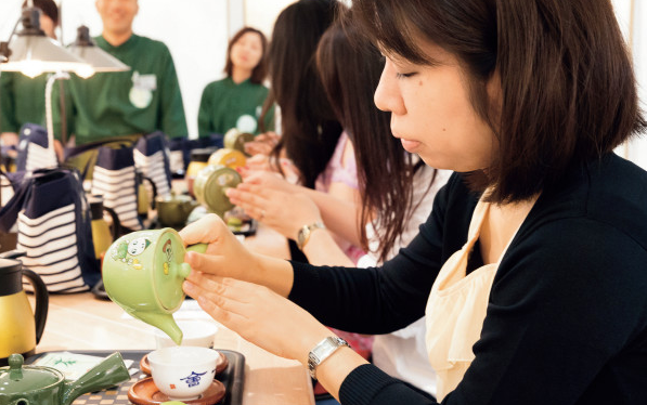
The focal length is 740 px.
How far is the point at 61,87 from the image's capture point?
9.76ft

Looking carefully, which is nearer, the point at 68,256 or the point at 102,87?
the point at 68,256

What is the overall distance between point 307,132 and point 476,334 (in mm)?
1373

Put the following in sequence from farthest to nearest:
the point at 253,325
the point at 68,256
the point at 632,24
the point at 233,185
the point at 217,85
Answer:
the point at 217,85 > the point at 632,24 > the point at 233,185 > the point at 68,256 > the point at 253,325

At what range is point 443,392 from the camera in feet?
3.55

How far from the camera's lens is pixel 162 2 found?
21.3ft

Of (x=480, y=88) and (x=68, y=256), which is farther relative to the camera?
(x=68, y=256)

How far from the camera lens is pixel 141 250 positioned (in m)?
1.00

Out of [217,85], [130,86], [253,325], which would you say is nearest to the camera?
[253,325]

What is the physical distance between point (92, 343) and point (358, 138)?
766 millimetres

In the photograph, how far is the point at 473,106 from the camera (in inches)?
34.0

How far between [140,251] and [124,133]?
3.25m

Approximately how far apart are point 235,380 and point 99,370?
8.7 inches

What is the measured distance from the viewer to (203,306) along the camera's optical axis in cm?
112

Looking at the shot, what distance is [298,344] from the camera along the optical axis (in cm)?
105

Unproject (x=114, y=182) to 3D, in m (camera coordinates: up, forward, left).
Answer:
(0.06, 2.31, 0.65)

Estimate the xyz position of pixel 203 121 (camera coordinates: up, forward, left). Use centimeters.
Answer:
(61, 564, 92)

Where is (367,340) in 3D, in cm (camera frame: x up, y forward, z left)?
(-35, 187, -11)

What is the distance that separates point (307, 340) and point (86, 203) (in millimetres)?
967

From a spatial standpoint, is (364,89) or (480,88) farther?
(364,89)

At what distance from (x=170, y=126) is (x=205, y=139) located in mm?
221

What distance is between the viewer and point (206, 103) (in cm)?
561

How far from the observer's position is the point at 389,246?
5.61ft
